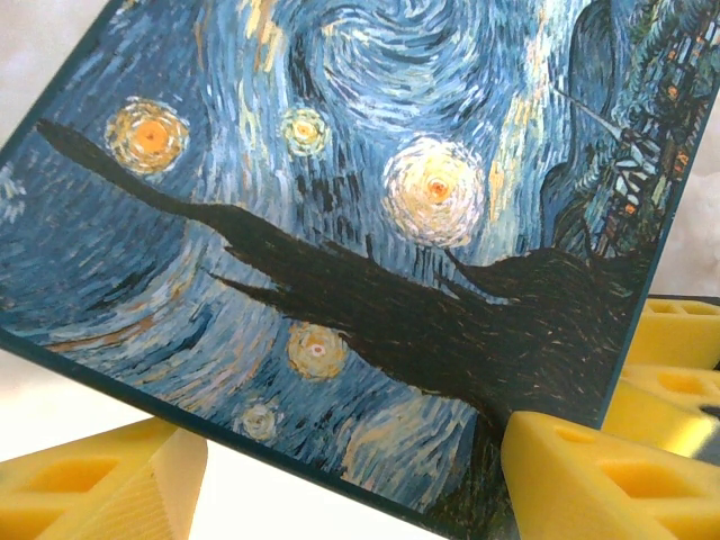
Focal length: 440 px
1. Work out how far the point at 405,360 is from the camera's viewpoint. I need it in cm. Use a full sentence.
In camera coordinates, the point at 405,360 has a depth of 8.5 cm.
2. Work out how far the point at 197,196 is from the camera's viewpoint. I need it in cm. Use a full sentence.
In camera coordinates, the point at 197,196 has a depth of 7.6 cm.
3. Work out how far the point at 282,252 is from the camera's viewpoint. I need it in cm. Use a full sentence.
In camera coordinates, the point at 282,252 has a depth of 7.9 cm.
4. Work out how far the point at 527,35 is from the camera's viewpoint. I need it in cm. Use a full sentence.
In camera coordinates, the point at 527,35 has a depth of 9.9 cm.
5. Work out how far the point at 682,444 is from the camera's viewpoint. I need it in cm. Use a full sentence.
In camera coordinates, the point at 682,444 has a depth of 10.0 cm.
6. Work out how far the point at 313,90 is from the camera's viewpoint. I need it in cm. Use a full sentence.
In camera coordinates, the point at 313,90 has a depth of 8.3 cm.
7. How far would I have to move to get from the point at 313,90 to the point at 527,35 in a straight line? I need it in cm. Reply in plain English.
Straight-line distance, the point at 313,90 to the point at 527,35: 5.3 cm.
